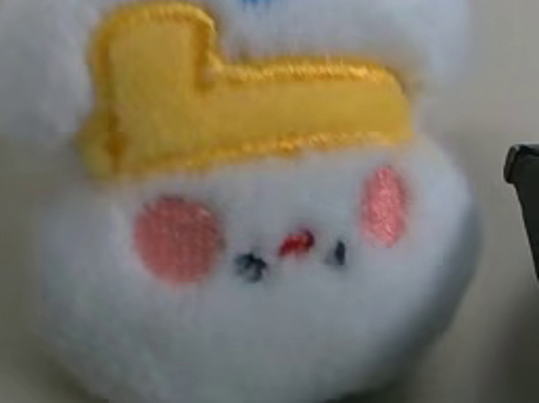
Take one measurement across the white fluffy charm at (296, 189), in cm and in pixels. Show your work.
True span ≈ 4.8 cm
Edge pixels: (37, 256), (444, 151)
Apparent span = √((444 − 37)² + (256 − 151)²) = 420 px
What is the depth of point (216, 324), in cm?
8.3
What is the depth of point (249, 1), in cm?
8.9
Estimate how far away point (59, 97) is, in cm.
8.8
